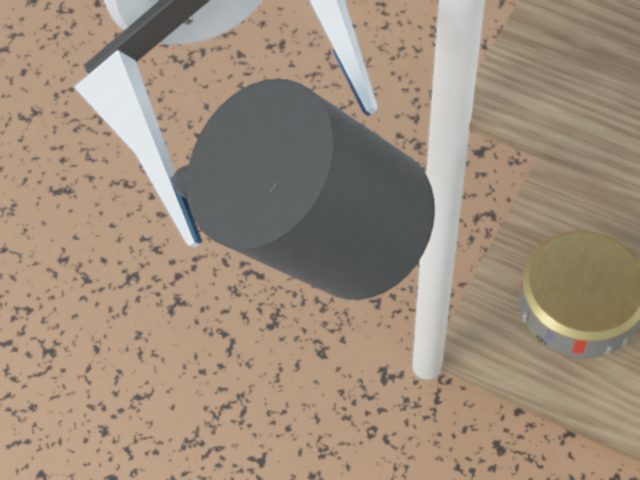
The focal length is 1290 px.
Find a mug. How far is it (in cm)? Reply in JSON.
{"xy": [308, 191], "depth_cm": 47.1}
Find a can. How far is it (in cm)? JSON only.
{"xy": [581, 294], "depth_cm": 86.3}
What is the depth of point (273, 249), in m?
0.480
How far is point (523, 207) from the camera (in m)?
0.942
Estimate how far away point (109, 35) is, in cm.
104.7
